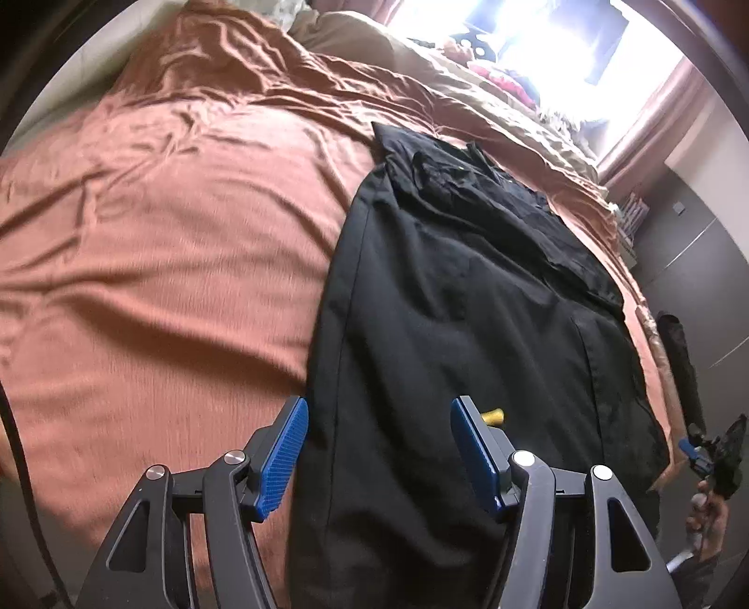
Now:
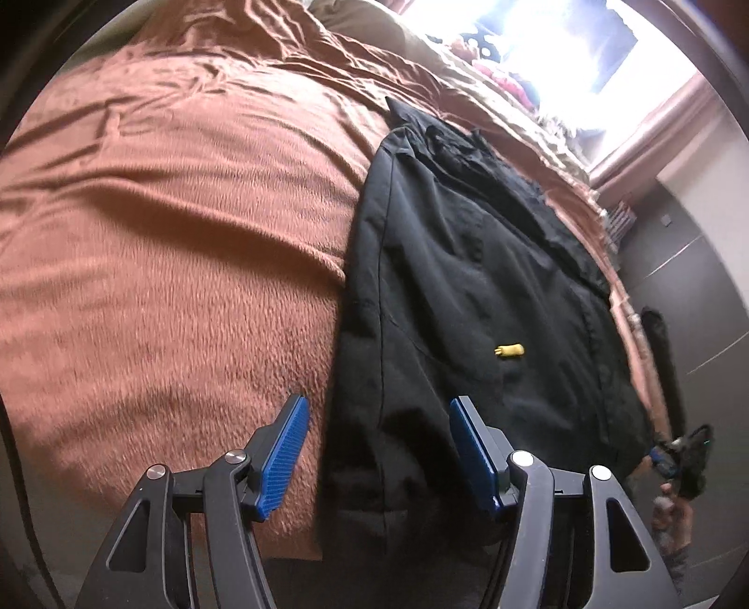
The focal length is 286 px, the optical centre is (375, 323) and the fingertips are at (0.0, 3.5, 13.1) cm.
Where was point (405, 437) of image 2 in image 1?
[356, 530]
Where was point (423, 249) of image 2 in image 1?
[393, 324]
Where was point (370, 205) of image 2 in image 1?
[335, 284]
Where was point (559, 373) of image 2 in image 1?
[545, 434]
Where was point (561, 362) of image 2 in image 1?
[548, 422]
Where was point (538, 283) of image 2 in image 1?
[532, 326]
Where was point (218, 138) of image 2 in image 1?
[187, 218]
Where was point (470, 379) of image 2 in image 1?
[432, 463]
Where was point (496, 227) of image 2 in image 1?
[485, 271]
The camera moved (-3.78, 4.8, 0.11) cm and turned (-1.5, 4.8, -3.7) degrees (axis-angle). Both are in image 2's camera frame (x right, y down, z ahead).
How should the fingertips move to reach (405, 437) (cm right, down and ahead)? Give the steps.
Match in image 1: (356, 530)
Lens distortion: too large to triangulate
Depth ≈ 11.9 cm
Right of the camera ≈ 1.3 cm
Down from the camera ≈ 5.0 cm
Offset = (right, down, depth) - fingertips = (1.3, 5.0, 11.9) - (0.0, 3.5, 13.1) = (1.3, 1.5, -1.2) cm
Between the fingers? maybe
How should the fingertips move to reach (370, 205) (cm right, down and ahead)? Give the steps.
Match in image 1: (335, 284)
Lens distortion: too large to triangulate
Depth ≈ 18.9 cm
Right of the camera ≈ -0.3 cm
Down from the camera ≈ -8.3 cm
Offset = (right, down, depth) - fingertips = (-0.3, -8.3, 18.9) - (0.0, 3.5, 13.1) = (-0.3, -11.8, 5.8) cm
Between the fingers? no
